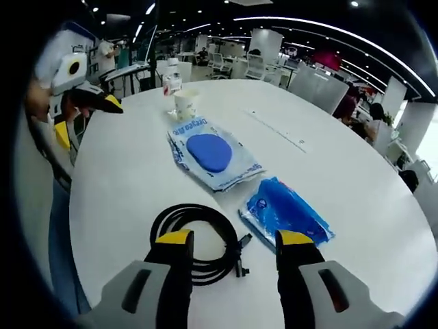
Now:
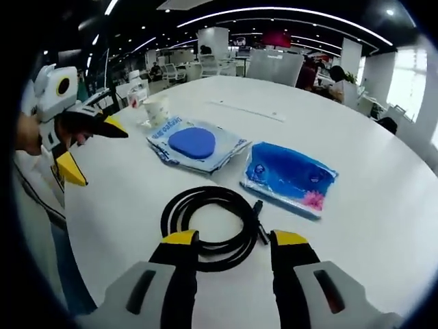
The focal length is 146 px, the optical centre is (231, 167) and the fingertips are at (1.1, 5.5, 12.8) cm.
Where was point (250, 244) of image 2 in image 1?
[223, 272]
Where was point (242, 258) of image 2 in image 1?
[213, 280]
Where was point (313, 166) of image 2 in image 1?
[313, 221]
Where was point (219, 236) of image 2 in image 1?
[203, 254]
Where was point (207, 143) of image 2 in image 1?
[222, 157]
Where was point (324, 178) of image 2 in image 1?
[319, 235]
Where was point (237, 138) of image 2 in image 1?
[253, 161]
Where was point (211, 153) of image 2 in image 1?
[222, 170]
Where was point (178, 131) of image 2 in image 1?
[199, 134]
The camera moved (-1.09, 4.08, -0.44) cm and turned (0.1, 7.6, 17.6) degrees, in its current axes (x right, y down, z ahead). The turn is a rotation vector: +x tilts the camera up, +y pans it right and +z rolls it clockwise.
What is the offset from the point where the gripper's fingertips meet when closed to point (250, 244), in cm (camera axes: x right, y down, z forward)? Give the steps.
Match in image 1: (223, 272)
Lens distortion: too large to triangulate
Depth by eye ≈ 14.8 cm
Right of the camera ≈ 2.1 cm
Down from the camera ≈ 8.7 cm
Offset = (right, down, depth) − fingertips = (2.1, 8.7, 14.8) − (1.1, 5.5, 12.8) = (1.0, 3.2, 2.0) cm
Between the fingers? no
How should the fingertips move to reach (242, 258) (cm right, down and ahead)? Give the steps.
Match in image 1: (213, 280)
Lens distortion: too large to triangulate
Depth by eye ≈ 13.5 cm
Right of the camera ≈ 1.1 cm
Down from the camera ≈ 9.8 cm
Offset = (right, down, depth) − fingertips = (1.1, 9.8, 13.5) − (1.1, 5.5, 12.8) = (0.0, 4.3, 0.7) cm
Between the fingers? no
